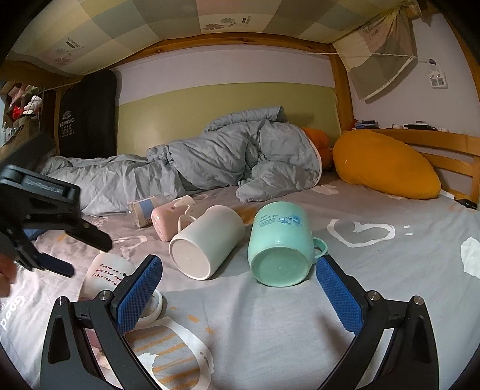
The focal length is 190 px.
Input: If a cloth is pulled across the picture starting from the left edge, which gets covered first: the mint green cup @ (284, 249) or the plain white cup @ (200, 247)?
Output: the plain white cup
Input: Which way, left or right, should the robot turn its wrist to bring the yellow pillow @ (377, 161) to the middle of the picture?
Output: right
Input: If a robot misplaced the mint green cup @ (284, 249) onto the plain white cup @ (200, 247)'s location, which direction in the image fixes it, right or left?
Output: right
